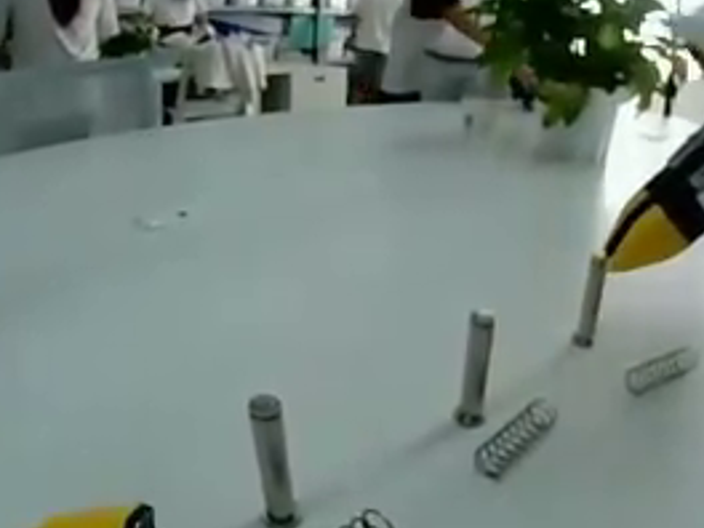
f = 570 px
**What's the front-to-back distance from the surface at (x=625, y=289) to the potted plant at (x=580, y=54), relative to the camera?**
about 26.4 cm

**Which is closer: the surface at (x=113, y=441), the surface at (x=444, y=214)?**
the surface at (x=113, y=441)

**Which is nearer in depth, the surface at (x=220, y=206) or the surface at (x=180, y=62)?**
the surface at (x=220, y=206)

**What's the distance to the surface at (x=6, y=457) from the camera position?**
about 22.4 cm

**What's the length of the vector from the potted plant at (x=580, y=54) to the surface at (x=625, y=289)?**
about 41.4 cm

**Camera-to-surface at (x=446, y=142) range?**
about 95.0 cm

